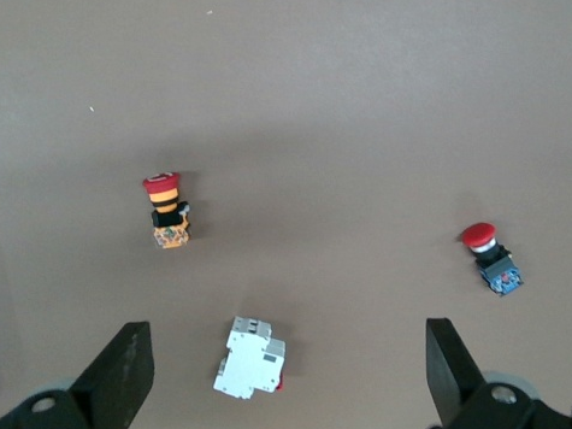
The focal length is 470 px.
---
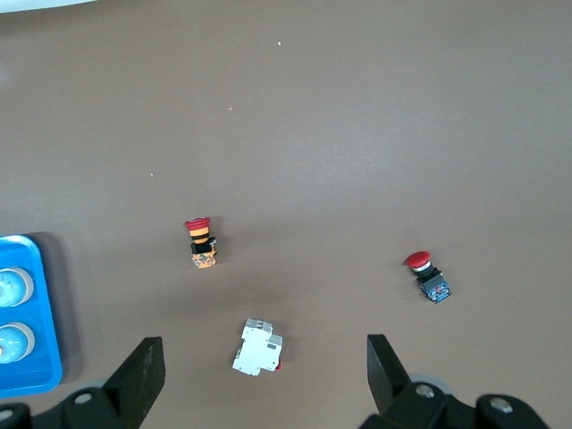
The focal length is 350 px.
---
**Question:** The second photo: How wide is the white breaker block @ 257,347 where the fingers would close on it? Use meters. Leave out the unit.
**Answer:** 0.063

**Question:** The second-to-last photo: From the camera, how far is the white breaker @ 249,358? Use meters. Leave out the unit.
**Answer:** 0.516

